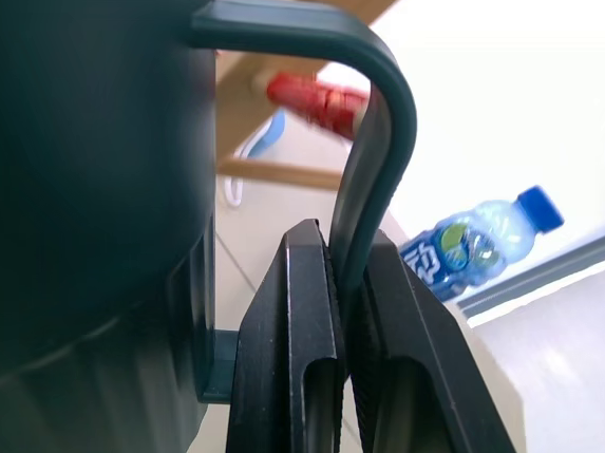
Out of the point at (x=270, y=35) and the point at (x=205, y=323), the one further from the camera is the point at (x=205, y=323).
Straight-line distance, the point at (x=205, y=323) to the point at (x=270, y=35): 6.1 centimeters.
Depth comparison of the point at (x=403, y=150) and the point at (x=215, y=398): the farther is the point at (x=215, y=398).
The distance between the lens and the point at (x=278, y=268) is 7.3 centimeters.
The image puts the point at (x=367, y=321) at a depth of 6.4 centimeters.
In this image, the depth of the point at (x=302, y=328) is roughly 6.1 centimeters.
